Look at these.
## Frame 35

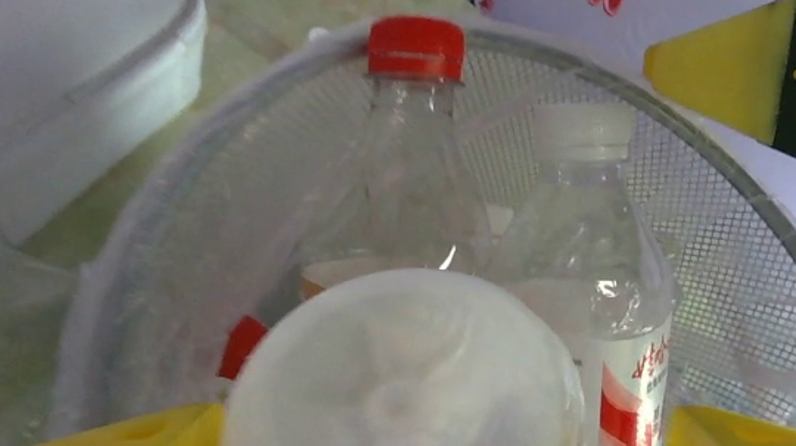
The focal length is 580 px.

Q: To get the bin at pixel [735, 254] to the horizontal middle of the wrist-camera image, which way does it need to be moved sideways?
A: Left
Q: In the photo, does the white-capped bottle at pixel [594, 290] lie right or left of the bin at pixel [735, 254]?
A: Left
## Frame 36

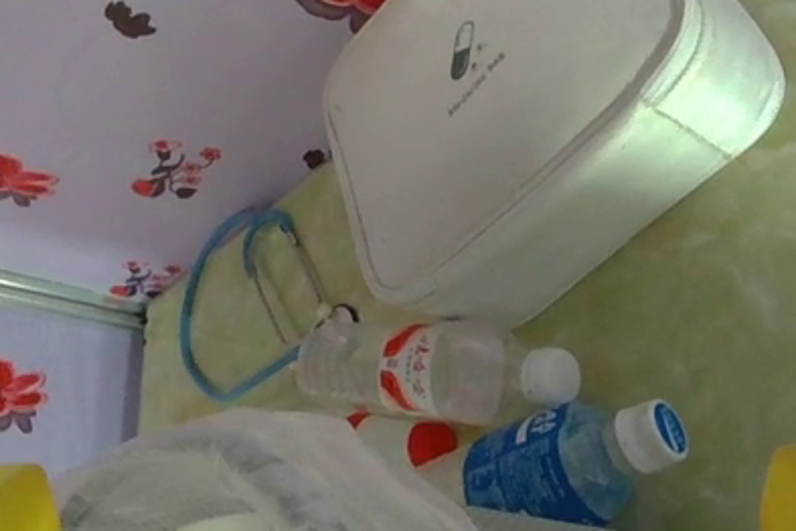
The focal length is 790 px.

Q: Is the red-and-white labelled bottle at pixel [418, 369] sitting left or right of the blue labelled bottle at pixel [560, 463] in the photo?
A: Left
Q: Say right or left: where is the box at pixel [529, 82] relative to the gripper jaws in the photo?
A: Right
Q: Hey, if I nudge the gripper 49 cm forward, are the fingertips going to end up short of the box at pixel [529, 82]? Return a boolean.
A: False
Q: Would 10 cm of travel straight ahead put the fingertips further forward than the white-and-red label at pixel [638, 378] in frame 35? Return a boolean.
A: True
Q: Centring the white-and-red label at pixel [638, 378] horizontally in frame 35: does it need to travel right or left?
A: Left
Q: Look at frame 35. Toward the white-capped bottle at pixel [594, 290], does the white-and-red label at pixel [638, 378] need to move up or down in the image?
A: Up
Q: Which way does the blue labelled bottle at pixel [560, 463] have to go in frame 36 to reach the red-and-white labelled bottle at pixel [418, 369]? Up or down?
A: Up
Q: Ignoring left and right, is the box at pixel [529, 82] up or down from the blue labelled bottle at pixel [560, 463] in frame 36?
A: Up
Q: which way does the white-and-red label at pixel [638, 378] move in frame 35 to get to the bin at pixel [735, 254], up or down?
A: Up
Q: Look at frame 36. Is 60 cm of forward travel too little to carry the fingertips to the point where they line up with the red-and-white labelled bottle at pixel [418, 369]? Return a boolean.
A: False
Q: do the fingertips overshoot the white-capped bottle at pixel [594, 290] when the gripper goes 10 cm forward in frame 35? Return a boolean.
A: True
